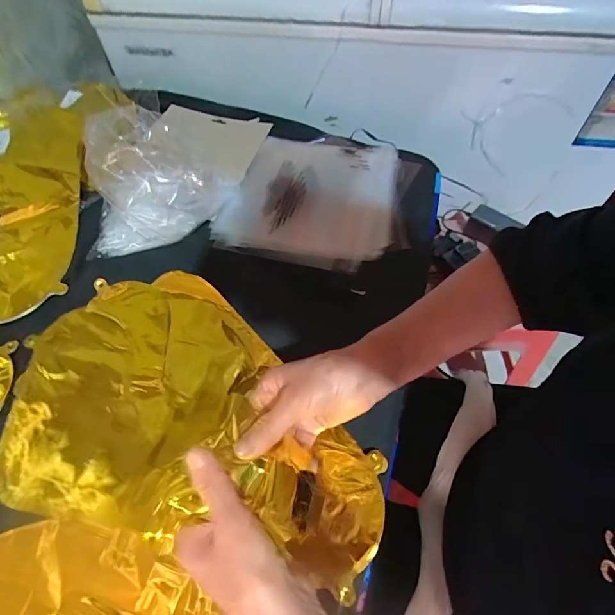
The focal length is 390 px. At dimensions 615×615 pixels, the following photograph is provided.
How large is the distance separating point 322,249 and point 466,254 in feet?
1.169

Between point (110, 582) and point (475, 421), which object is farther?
point (475, 421)

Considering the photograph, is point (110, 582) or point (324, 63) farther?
point (324, 63)

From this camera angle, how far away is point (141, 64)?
2.477ft

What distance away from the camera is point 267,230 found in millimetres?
530

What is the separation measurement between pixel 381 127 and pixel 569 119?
14.09 inches

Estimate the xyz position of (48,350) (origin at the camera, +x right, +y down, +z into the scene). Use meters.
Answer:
(-0.300, 0.050, 0.449)

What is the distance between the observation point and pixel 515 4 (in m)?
0.574

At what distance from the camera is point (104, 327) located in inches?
18.12

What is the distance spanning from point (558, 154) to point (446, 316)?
606mm

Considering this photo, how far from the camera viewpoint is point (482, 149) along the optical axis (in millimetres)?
794

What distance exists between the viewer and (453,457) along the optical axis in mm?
486

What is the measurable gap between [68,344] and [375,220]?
40.7cm

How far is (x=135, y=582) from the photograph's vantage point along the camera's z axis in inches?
13.23

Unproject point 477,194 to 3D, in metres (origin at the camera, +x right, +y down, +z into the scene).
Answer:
(0.379, -0.252, 0.864)

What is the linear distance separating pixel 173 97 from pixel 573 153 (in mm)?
760

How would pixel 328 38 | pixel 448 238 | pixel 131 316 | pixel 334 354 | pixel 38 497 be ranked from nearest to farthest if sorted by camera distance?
1. pixel 334 354
2. pixel 38 497
3. pixel 131 316
4. pixel 328 38
5. pixel 448 238

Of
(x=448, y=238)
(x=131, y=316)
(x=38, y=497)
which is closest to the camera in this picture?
(x=38, y=497)

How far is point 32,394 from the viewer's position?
1.382ft

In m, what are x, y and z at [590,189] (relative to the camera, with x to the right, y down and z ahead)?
(0.581, -0.243, 0.796)

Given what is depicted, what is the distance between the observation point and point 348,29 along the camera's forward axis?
0.624 metres

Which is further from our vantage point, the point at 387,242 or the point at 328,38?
the point at 328,38

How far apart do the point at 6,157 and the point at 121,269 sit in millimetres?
289
